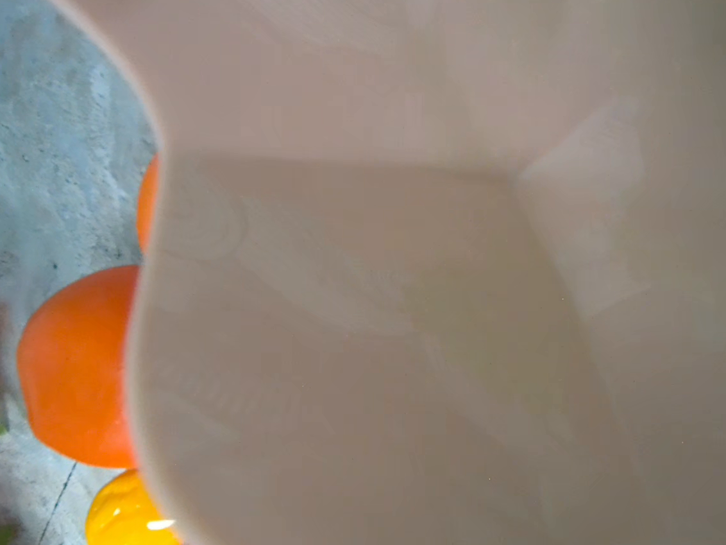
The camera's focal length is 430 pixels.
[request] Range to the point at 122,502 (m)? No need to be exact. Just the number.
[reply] 0.12
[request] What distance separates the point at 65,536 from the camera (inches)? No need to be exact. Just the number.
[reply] 6
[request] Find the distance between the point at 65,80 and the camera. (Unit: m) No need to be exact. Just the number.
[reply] 0.14
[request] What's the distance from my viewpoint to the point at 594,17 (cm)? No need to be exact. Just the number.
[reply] 7
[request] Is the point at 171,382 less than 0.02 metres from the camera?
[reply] No.
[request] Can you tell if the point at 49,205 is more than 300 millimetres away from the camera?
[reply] No.
